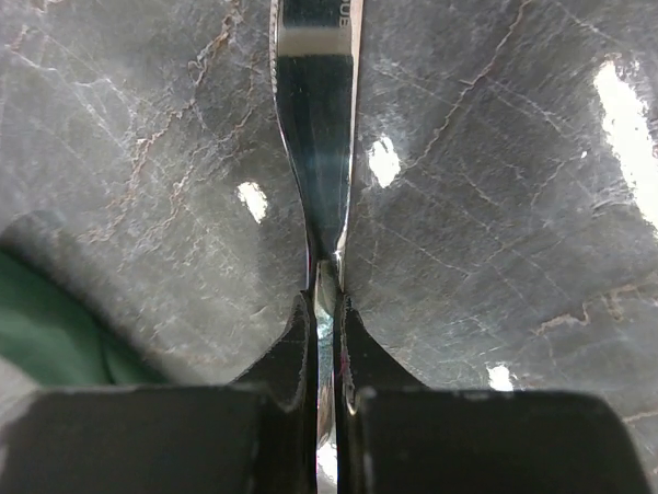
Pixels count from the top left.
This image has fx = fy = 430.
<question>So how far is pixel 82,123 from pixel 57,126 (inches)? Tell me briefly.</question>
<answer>From pixel 82,123 to pixel 57,126 it is 0.6 inches.</answer>
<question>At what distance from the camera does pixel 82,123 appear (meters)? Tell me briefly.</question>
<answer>The range from the camera to pixel 82,123 is 0.159 meters.</answer>
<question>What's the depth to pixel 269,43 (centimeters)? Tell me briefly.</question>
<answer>In camera coordinates, pixel 269,43 has a depth of 11.7 centimeters.</answer>
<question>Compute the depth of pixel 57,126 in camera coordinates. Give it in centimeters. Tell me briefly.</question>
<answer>Pixel 57,126 is at a depth of 16.5 centimeters.</answer>
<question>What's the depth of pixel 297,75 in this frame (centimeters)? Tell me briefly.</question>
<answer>From where the picture was taken, pixel 297,75 is about 11.7 centimeters away.</answer>
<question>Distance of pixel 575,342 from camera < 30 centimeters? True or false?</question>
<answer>True.</answer>
